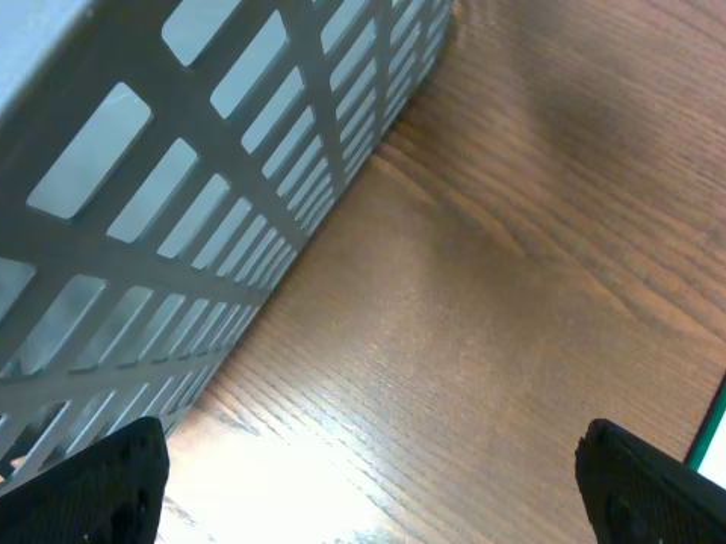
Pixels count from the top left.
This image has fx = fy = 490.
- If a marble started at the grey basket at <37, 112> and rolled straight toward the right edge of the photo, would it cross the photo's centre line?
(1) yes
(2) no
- (1)
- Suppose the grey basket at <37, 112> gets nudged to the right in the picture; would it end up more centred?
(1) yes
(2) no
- (1)
